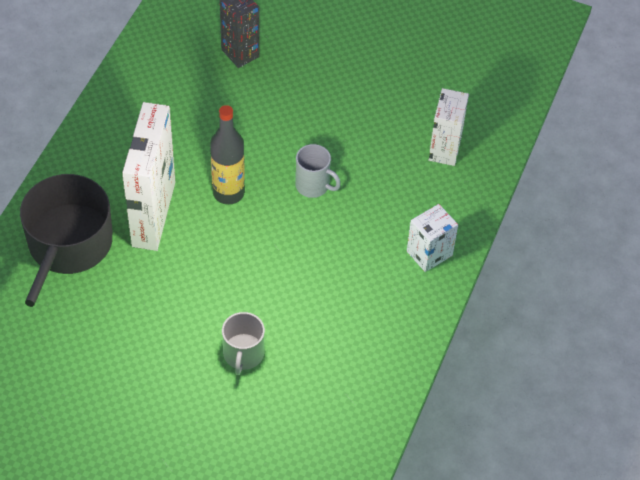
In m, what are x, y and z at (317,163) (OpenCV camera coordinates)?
(-0.006, -0.181, 3.621)

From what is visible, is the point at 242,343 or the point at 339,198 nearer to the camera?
the point at 242,343

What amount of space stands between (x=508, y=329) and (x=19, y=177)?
1475 millimetres

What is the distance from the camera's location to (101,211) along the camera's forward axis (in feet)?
11.630

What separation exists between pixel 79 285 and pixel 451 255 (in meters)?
0.849

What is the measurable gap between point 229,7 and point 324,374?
3.119 ft

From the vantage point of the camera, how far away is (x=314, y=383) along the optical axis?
3.326 m

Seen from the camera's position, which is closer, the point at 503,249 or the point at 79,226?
the point at 79,226

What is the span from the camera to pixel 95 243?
11.202 feet

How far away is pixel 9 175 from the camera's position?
4456 mm

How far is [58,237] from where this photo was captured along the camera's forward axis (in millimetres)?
3517

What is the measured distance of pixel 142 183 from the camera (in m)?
3.299

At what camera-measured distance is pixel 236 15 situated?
12.068ft

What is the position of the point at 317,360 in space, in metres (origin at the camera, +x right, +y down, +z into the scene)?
(-0.005, 0.264, 3.359)

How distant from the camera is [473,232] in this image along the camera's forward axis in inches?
140.33

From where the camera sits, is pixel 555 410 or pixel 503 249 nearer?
pixel 555 410

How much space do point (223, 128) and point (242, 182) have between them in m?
0.198
